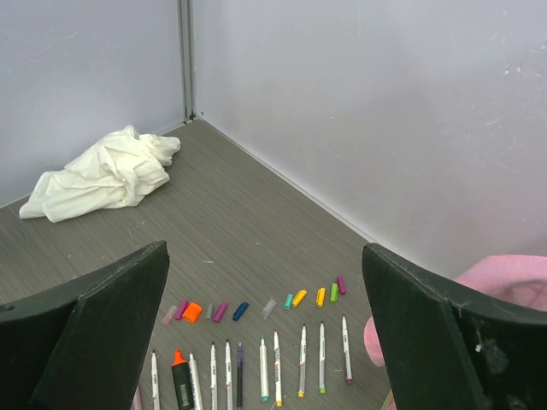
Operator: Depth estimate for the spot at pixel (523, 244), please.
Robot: About 61.7 cm.
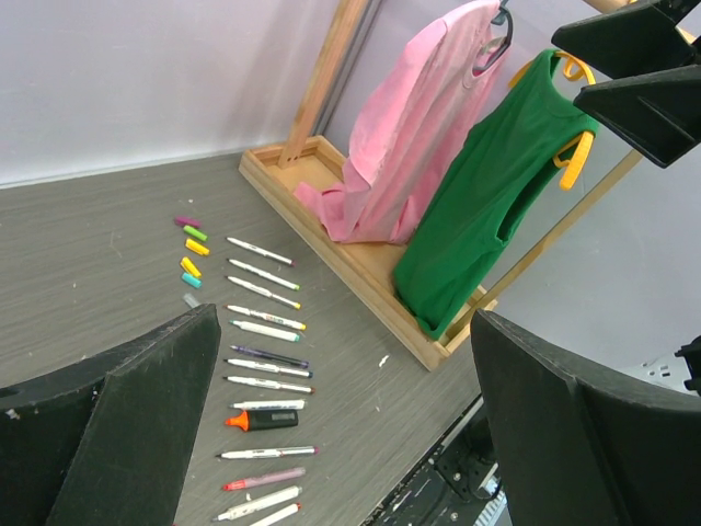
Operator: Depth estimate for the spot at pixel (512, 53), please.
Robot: About 77.6 cm.
